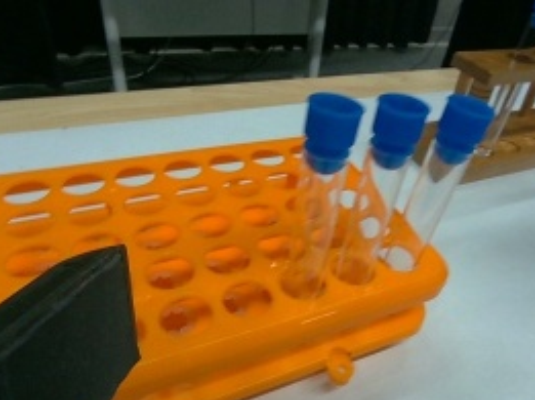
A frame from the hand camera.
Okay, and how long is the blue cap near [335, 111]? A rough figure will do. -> 2 centimeters
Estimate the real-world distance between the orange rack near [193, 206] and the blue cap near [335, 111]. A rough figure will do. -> 10 centimeters
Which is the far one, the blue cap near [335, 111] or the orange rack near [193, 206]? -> The orange rack
